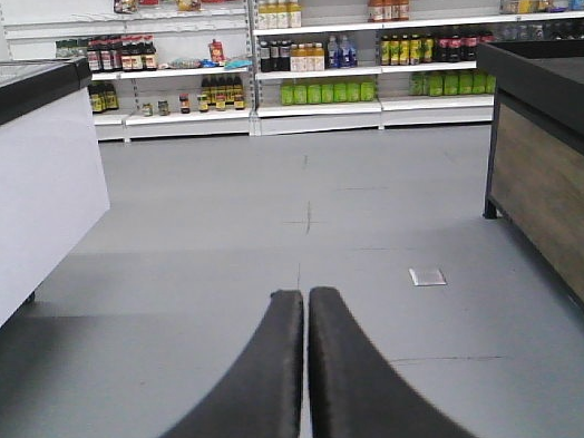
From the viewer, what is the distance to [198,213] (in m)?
2.66

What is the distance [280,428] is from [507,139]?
226.0 cm

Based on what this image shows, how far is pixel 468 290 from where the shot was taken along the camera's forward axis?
1944 millimetres

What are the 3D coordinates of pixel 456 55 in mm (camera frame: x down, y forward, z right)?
(-1168, 3872, 1167)

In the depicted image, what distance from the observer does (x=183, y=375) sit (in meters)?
1.57

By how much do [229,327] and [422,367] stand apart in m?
0.60

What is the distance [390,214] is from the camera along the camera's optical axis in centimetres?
253.0

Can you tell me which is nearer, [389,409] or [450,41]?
[389,409]

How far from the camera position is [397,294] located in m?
1.87

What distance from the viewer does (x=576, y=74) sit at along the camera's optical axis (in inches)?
74.69

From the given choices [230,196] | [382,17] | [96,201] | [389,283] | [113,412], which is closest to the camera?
[113,412]

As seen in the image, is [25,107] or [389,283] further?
[389,283]

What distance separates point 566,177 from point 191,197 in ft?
5.94

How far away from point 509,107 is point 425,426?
87.76 inches

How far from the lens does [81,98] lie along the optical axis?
63.83 inches

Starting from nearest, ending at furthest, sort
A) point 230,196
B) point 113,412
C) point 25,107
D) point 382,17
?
1. point 25,107
2. point 113,412
3. point 230,196
4. point 382,17

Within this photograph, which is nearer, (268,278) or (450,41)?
(268,278)

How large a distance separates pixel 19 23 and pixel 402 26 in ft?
9.24

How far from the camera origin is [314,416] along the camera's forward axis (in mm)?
102

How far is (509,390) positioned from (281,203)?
1482mm

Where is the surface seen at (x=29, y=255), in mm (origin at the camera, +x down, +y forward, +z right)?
(88, 1348, -631)

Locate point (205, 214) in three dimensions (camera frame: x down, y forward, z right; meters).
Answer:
(-0.022, 2.642, -0.415)

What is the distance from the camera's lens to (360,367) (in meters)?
0.09
